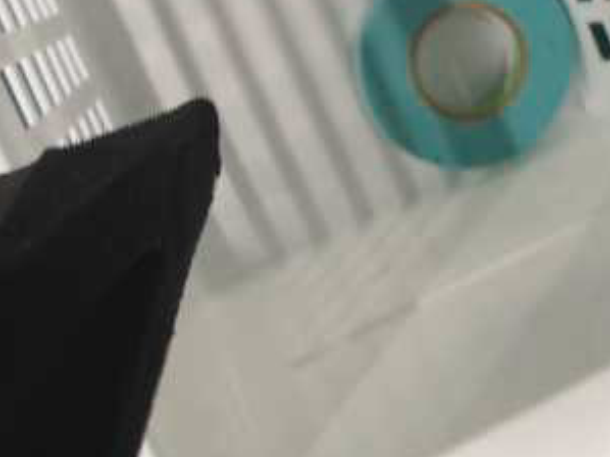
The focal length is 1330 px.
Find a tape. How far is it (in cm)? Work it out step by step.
Location: (464, 60)
Endpoints: (366, 24), (564, 96)
Apparent size = sqrt((564 - 366)**2 + (96 - 24)**2) = 211 px
Actual size ~ 5.3 cm
Distance = focal length * actual size / apparent size = 1330 * 5.3 / 211 = 33.4 cm
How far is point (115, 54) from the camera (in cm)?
31.2
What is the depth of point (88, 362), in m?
0.126
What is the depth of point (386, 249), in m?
0.317
